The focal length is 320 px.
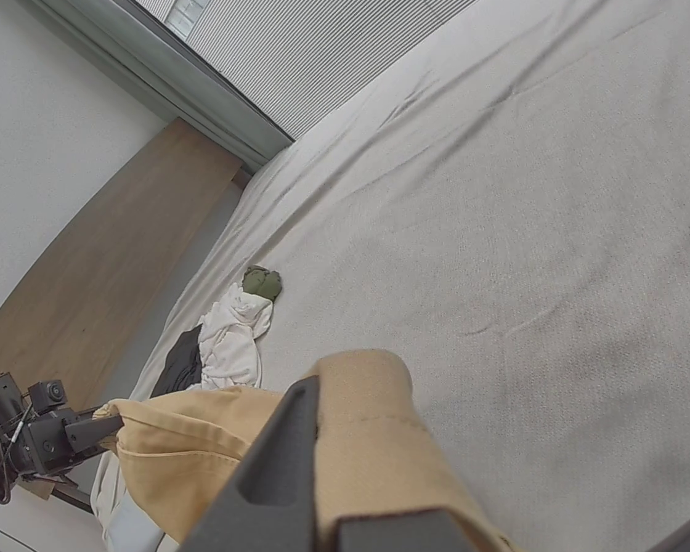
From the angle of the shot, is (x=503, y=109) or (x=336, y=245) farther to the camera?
(x=336, y=245)

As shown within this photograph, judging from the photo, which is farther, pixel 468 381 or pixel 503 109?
pixel 503 109

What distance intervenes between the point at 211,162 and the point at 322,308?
45.46 inches

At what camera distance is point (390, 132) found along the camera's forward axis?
1.891ft

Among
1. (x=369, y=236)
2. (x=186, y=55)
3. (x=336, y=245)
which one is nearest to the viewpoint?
(x=369, y=236)

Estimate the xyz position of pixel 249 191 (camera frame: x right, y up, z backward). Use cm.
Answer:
(-40.7, 35.4, -129.0)

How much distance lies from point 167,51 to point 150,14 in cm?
28.1

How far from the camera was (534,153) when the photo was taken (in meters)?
0.294

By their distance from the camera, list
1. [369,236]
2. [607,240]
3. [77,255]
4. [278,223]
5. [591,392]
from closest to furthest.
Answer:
[591,392]
[607,240]
[369,236]
[278,223]
[77,255]

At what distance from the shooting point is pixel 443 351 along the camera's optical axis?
267 mm

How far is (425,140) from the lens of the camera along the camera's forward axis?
18.45 inches

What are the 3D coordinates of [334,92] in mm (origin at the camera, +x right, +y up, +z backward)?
(-36, 727, -1137)

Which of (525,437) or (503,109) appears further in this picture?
(503,109)

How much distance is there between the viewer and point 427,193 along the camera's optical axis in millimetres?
397

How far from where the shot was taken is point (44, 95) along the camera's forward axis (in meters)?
0.835

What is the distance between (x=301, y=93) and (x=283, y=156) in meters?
0.278

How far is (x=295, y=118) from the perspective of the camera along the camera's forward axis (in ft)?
4.173

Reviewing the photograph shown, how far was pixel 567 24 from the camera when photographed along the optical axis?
0.327 metres

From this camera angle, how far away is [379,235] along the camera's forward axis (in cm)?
43.1

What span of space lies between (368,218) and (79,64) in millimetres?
1566

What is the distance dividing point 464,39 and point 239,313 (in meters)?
0.750

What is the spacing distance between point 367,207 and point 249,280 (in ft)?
0.900

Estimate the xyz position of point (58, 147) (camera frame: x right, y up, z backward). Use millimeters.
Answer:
(-1103, 444, -879)
